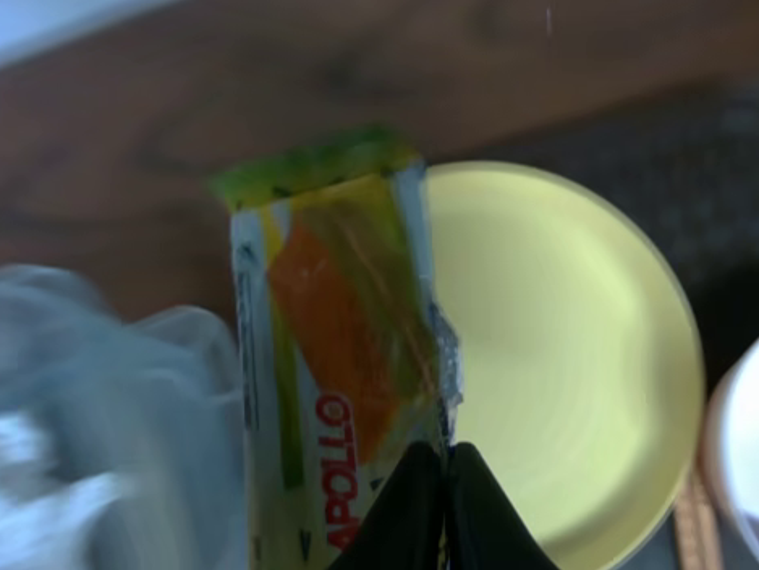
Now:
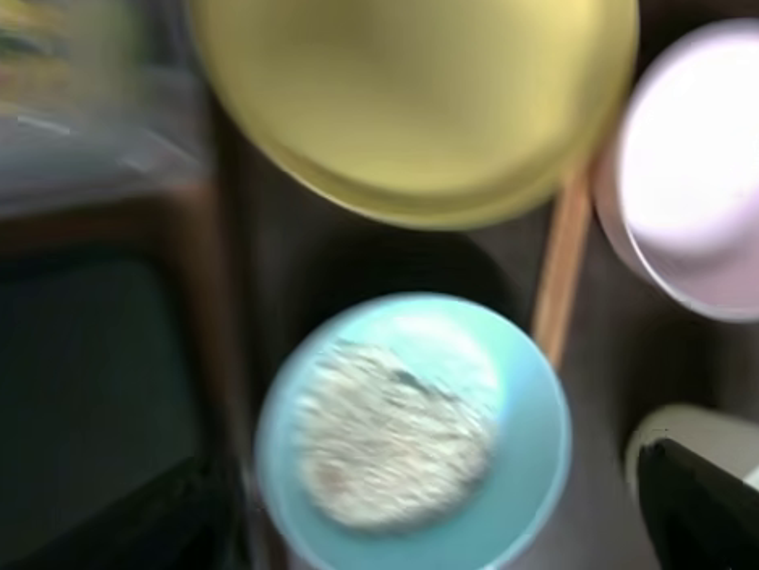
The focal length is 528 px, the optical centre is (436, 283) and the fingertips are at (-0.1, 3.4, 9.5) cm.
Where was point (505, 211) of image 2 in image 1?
[630, 552]
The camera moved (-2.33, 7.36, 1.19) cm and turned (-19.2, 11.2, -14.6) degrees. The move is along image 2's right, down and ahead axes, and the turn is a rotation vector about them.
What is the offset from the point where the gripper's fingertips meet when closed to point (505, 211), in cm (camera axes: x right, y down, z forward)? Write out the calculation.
Same point in image 1: (630, 552)
Lens distortion: small
Without the rotation = (630, 552) rotated by (19.2, -11.2, 14.6) degrees = (464, 372)
Disparity in y = 372 - 211 = 161 px
Pixels from centre = 372 - 283 = 89 px
Depth = (focal length · move down - pixels from centre · move ahead) / disparity = (528 · 7.36 - 89 · 1.19) / 161 = (3886.08 - 105.91) / 161 = 3780.17 / 161 = 23.5 cm
Right of the camera = (x - centre x) · depth / focal length = (505 - 436) · 23.5 / 528 = 3.1 cm
Down from the camera = (y - centre y) · depth / focal length = (211 - 283) · 23.5 / 528 = -3.2 cm
Offset = (right, down, depth) - fingertips = (3.1, -3.2, 23.5) - (-0.1, 3.4, 9.5) = (3.2, -6.6, 14.0) cm
Between the fingers? no
